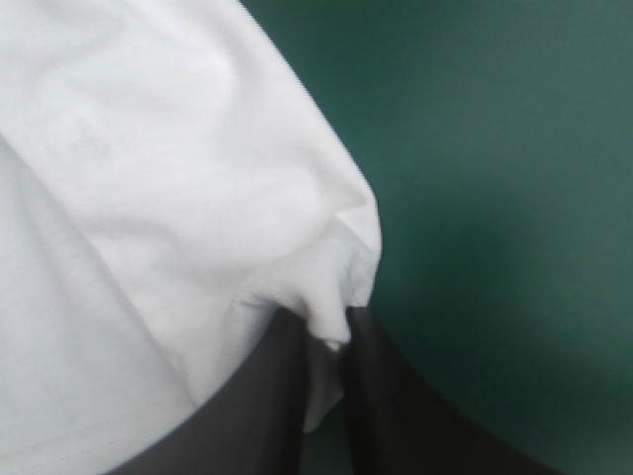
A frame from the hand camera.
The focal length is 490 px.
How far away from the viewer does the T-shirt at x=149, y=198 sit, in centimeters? 13.3 centimeters
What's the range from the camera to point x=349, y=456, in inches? 5.1 inches
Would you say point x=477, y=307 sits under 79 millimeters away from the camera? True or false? False
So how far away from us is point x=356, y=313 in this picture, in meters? 0.113 meters
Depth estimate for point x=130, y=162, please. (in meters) 0.135 meters
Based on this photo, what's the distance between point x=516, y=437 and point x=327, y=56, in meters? 0.109 meters
